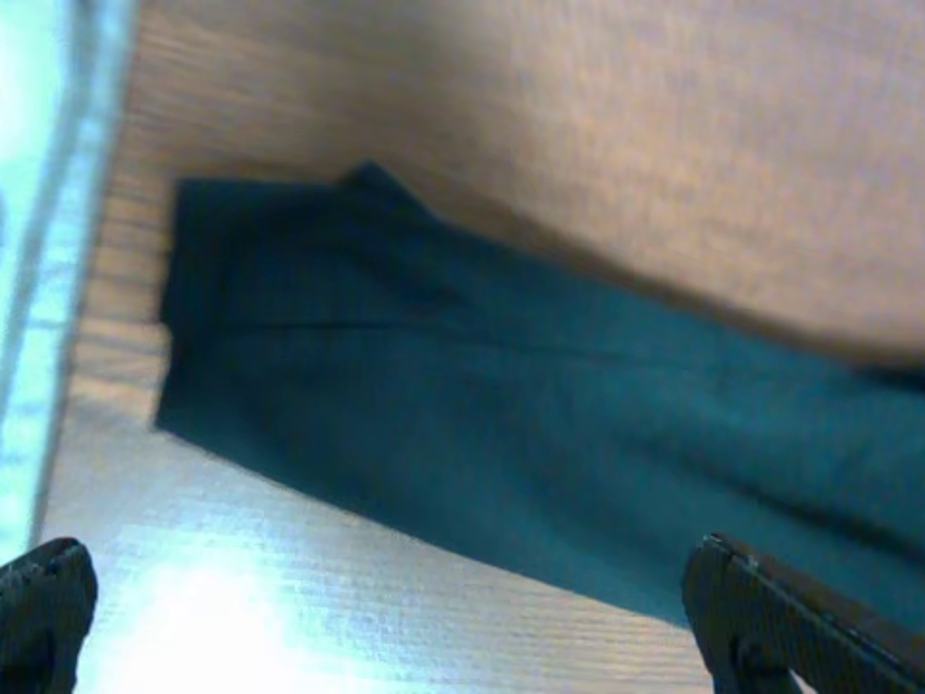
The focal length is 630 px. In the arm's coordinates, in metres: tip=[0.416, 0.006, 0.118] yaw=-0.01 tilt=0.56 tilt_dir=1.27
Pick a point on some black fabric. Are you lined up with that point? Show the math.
Black fabric: at (548, 423)
Spot straight below the gripper: (325, 472)
Error right in the picture ≈ 0.082 m
Error up in the picture ≈ 0.017 m
Picture right, in the arm's axes = (cos(yaw), sin(yaw)) = (cos(-0.01), sin(-0.01)) = (1.000, -0.010)
Picture up, in the arm's axes = (-sin(yaw), cos(yaw)) = (0.010, 1.000)
Move = error right · picture right + error up · picture up = 0.082 · (1.000, -0.010) + 0.017 · (0.010, 1.000) = (0.082, 0.016) m
Goal = tip + move = (0.416, 0.006) + (0.082, 0.016) = (0.498, 0.022) m
Length of the move = √(0.082² + 0.016²) = 0.084 m
Lined up (within 0.02 m)? 0.084 ≥ 0.02, so no
